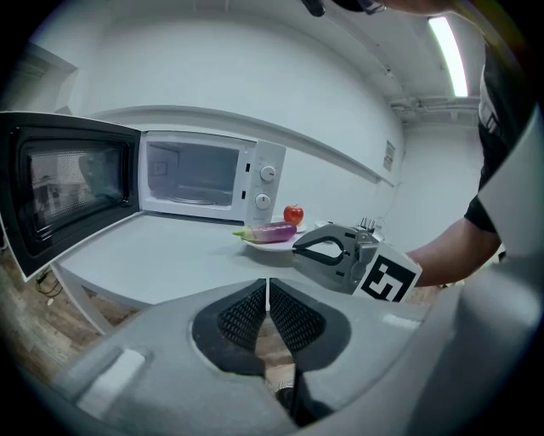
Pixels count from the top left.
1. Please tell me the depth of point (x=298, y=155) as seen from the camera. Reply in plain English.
Point (x=298, y=155) is at a depth of 59.6 inches.
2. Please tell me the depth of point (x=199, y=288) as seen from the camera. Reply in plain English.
Point (x=199, y=288) is at a depth of 6.5 inches.
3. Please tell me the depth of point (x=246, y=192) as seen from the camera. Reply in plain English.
Point (x=246, y=192) is at a depth of 14.1 inches.
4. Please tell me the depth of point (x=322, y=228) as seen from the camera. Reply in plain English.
Point (x=322, y=228) is at a depth of 8.3 inches.
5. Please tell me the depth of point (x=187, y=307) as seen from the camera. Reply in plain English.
Point (x=187, y=307) is at a depth of 2.2 inches.
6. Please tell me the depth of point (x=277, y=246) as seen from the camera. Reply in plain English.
Point (x=277, y=246) is at a depth of 9.7 inches.
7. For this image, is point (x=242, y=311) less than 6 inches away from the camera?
Yes.
